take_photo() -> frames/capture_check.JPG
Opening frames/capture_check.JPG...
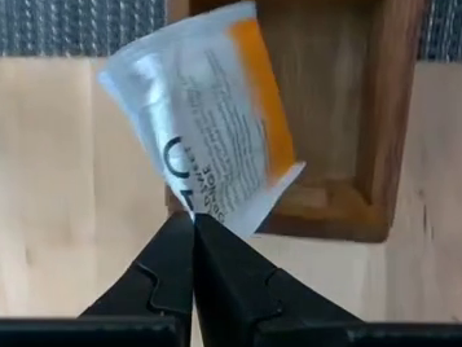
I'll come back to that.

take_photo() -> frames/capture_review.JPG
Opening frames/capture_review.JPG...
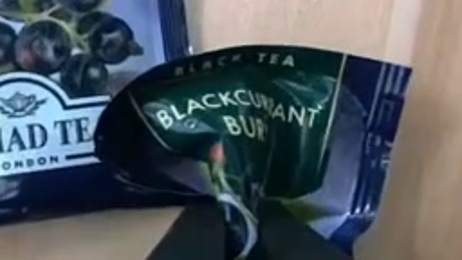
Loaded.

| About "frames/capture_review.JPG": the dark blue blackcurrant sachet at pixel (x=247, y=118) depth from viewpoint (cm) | 7.7 |
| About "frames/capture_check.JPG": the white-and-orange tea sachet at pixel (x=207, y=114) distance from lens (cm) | 11.5 |
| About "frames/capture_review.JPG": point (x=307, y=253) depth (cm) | 8.0 |
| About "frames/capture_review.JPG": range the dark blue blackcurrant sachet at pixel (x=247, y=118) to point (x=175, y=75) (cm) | 1.1 |
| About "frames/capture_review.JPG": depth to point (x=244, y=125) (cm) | 7.7 |
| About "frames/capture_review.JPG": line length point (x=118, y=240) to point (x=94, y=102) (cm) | 1.9 |
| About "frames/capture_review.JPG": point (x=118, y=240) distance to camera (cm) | 7.8 |
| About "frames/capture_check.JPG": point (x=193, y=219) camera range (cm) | 10.2 |
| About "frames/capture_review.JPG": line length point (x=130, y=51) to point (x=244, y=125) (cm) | 1.8 |
